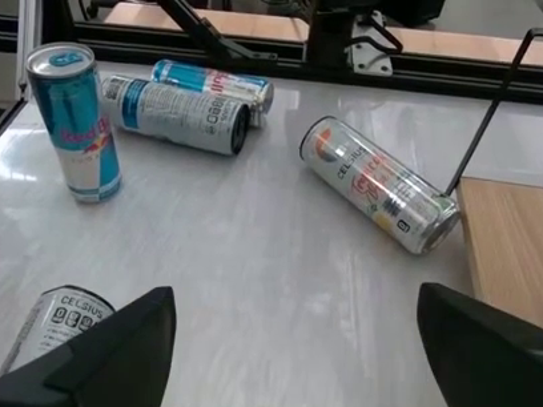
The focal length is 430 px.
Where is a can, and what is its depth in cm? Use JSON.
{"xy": [60, 61], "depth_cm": 33.0}
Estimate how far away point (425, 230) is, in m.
0.358
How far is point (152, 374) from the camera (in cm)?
8.9
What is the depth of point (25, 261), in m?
0.372
